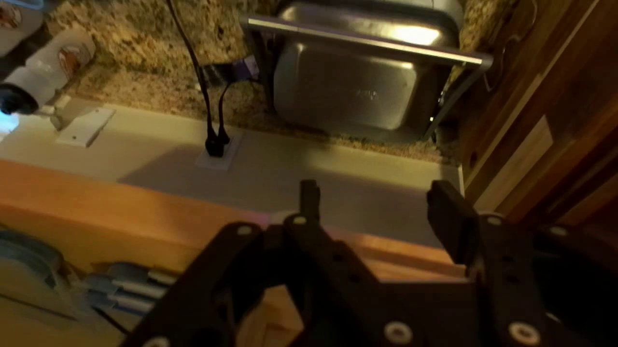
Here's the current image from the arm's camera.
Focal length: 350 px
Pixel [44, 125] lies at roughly 76.0 centimetres from the camera.
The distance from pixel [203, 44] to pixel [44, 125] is 38.3 centimetres.
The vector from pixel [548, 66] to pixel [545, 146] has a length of 10.4 centimetres.
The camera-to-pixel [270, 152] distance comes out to 74.3 centimetres.
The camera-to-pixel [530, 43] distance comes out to 49.1 centimetres.
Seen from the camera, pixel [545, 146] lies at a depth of 40.9 centimetres.
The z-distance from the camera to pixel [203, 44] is 75.9 centimetres.
